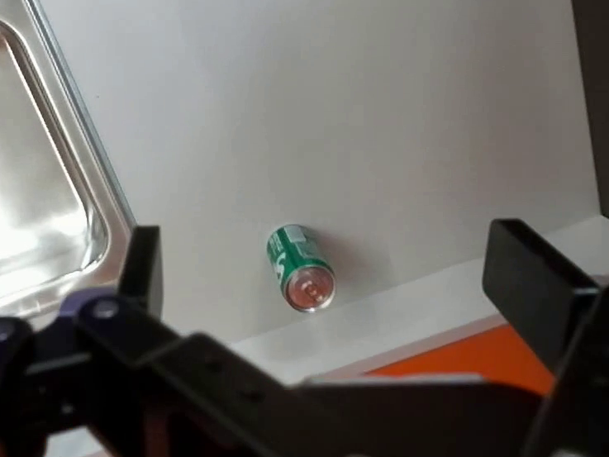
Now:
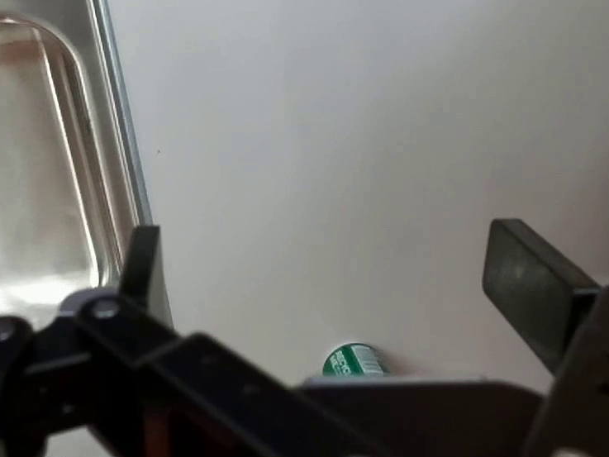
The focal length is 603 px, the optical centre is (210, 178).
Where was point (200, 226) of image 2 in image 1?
[145, 150]
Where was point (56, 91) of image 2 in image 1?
[21, 69]
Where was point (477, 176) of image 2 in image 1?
[357, 71]
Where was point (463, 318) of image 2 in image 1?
[377, 191]
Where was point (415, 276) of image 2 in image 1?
[327, 162]
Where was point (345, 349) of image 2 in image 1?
[280, 231]
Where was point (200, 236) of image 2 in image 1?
[147, 159]
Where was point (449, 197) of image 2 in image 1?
[338, 92]
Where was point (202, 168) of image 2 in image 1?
[136, 105]
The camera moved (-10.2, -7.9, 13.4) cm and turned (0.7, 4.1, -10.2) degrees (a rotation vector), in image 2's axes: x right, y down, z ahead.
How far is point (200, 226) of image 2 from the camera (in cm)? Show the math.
Same point in image 1: (145, 150)
Lens distortion: small
Without the rotation = (145, 150) rotated by (-0.7, -4.1, 10.2) degrees = (107, 142)
Parallax in x = 107 - 200 = -93 px
Pixels from centre = 107 - 210 = -103 px
Depth = (focal length × move right - pixels from centre × move ahead) / parallax = (603 × (-10.2) - (-103) × 13.4) / (-93) = (-6150.6 - (-1380.2)) / (-93) = -4770.4 / (-93) = 51.3 cm
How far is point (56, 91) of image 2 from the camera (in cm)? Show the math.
Same point in image 1: (21, 69)
Lens distortion: small
Without the rotation = (21, 69) rotated by (-0.7, -4.1, 10.2) degrees = (-4, 38)
Parallax in x = -4 - 56 = -60 px
Pixels from centre = -4 - 210 = -214 px
Depth = (focal length × move right - pixels from centre × move ahead) / parallax = (603 × (-10.2) - (-214) × 13.4) / (-60) = (-6150.6 - (-2867.6)) / (-60) = -3283 / (-60) = 54.7 cm
